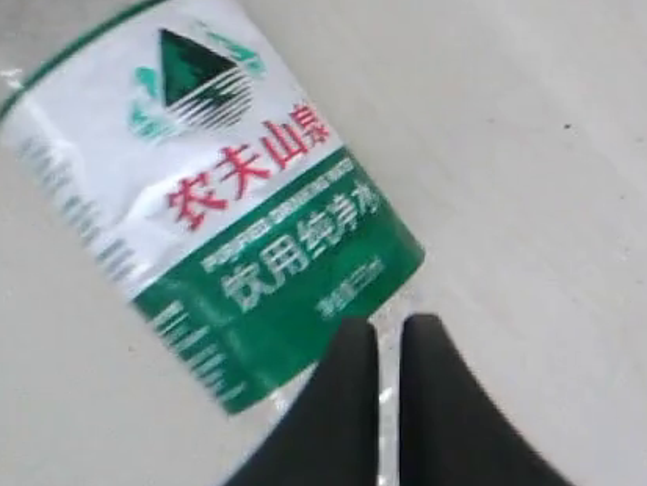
the spot at (317, 377) distance to camera (millimeters) = 97
the spot at (458, 475) distance from viewpoint (millimeters) = 76
camera range to the spot at (607, 198) (millimeters) = 217
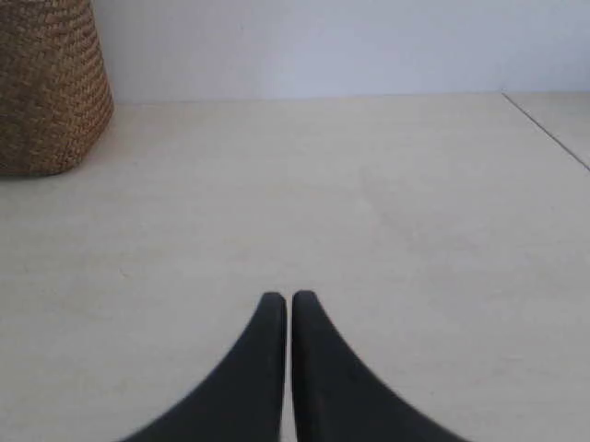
the spot at (210, 321) distance to camera (millimeters) = 328
the spot at (453, 301) distance from viewpoint (millimeters) = 344
camera range to the spot at (100, 289) (millimeters) = 354
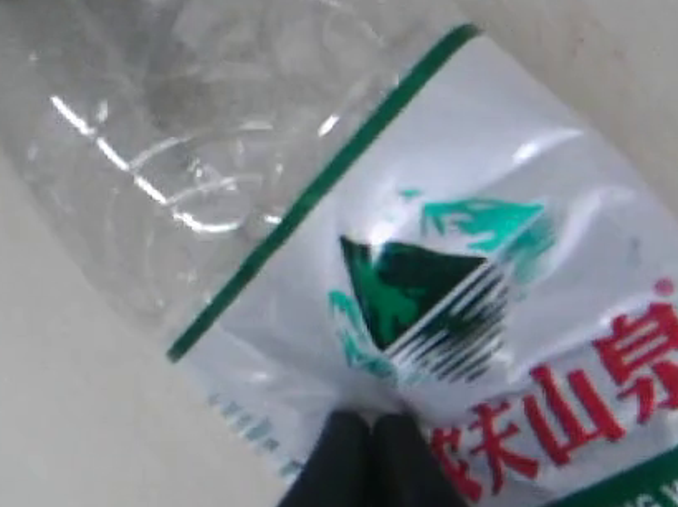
the spot at (417, 407) distance to camera (millimeters) = 108
the spot at (568, 98) distance from viewpoint (millimeters) = 103
camera range to the spot at (80, 433) (millimeters) = 150
